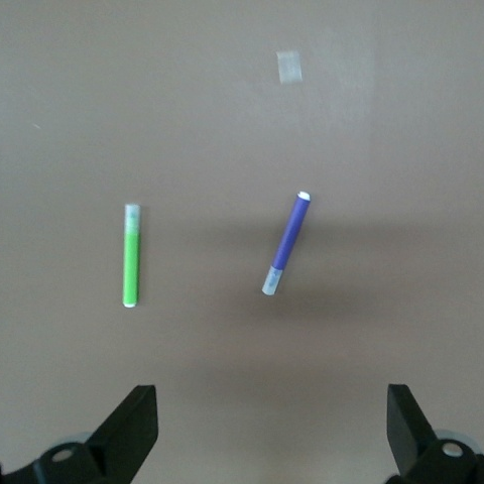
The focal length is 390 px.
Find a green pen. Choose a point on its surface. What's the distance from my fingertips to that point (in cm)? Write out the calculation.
Where the fingertips would meet: pixel (273, 394), depth ≈ 16.4 cm
Green pen: pixel (131, 211), depth ≈ 46.9 cm
Forward = object depth - fingertip depth = 46.9 - 16.4 = 30.5 cm
Right of the fingertips ≈ -18.9 cm
Down from the fingertips ≈ -10.5 cm
Straight-line distance = √(forward² + right² + down²) = √(30.5² + (-18.9)² + (-10.5)²) = 37.4 cm
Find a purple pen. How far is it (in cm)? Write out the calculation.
Location: (299, 207)
Opposite edges: (267, 295), (305, 193)
Span in the image = √((305 - 267)² + (295 - 193)²) = 109 px
True span ≈ 13.4 cm
Distance = focal length · true span / span in the image = 390 · 13.4 / 109 = 47.9 cm
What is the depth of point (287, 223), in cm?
46.2
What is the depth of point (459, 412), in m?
0.512
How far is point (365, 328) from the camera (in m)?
0.491
